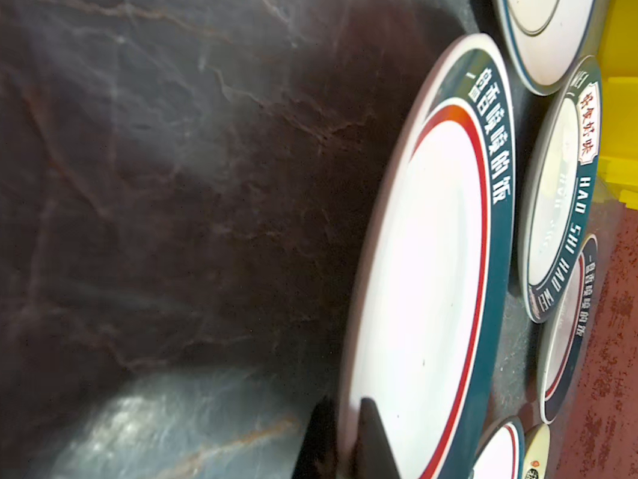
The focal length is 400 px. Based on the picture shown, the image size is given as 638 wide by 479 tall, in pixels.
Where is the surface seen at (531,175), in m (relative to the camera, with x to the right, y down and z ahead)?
(0.124, -0.035, 0.228)

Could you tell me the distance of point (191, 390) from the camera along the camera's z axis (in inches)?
4.16

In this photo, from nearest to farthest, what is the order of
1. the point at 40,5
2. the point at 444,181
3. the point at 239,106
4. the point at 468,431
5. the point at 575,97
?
the point at 40,5, the point at 239,106, the point at 444,181, the point at 468,431, the point at 575,97

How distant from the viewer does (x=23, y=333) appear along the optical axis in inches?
3.02

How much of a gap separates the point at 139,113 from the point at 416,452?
15.9cm

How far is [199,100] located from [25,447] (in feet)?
0.228

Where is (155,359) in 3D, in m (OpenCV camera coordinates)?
(-0.036, 0.024, 0.096)

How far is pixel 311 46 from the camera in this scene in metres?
0.105

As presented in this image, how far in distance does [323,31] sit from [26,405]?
0.101m

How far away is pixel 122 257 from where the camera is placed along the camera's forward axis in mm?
85

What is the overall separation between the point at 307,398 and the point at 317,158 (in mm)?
74

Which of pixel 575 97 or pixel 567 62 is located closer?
pixel 567 62

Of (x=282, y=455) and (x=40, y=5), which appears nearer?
(x=40, y=5)

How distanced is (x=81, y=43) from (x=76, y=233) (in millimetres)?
32

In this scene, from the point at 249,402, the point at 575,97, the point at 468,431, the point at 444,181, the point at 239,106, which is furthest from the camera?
the point at 575,97

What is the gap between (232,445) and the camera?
0.394 ft

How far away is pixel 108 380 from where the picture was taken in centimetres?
9.0

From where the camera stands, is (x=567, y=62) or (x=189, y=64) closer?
(x=189, y=64)

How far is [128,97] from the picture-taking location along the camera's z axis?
0.255ft

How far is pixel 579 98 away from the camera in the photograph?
0.947ft

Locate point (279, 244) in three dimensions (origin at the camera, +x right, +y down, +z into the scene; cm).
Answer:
(-1.0, 0.1, 11.4)

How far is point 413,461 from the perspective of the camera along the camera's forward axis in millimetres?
171

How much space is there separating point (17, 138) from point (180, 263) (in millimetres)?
38
